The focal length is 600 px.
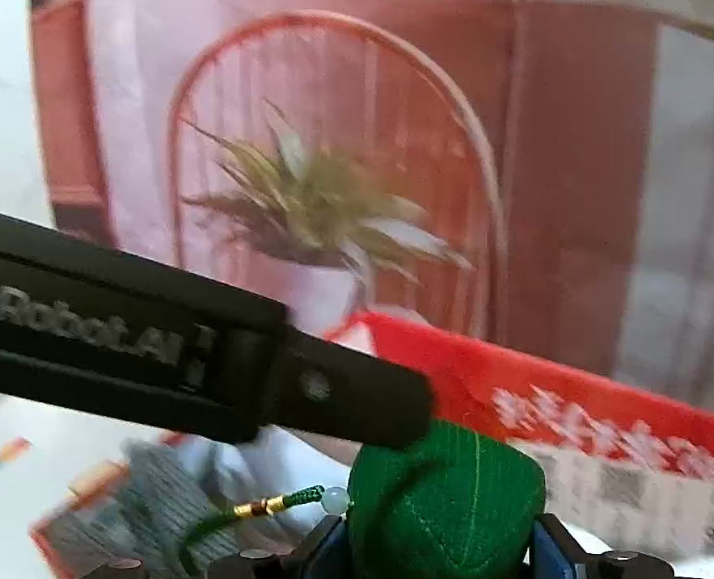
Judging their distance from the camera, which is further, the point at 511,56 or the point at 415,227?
the point at 415,227

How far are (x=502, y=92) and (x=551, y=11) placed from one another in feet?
0.258

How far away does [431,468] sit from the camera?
0.394 ft

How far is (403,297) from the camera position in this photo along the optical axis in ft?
1.921

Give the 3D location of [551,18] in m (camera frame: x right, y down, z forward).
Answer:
(0.138, -0.213, 0.413)

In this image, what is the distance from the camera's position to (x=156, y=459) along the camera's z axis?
232mm

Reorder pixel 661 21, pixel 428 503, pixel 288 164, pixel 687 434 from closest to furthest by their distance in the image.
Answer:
pixel 428 503, pixel 687 434, pixel 661 21, pixel 288 164

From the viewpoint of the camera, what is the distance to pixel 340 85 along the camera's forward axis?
53.9cm

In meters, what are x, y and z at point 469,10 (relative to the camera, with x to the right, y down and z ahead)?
(0.082, -0.229, 0.447)

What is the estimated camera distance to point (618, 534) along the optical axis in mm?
294

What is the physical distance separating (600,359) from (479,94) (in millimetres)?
248

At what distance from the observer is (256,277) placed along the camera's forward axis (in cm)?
69.0

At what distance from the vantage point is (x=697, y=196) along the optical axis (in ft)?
1.300

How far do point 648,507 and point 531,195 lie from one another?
0.276 metres

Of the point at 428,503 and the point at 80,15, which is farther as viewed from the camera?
the point at 80,15

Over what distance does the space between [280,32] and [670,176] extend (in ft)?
1.244

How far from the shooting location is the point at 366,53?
513mm

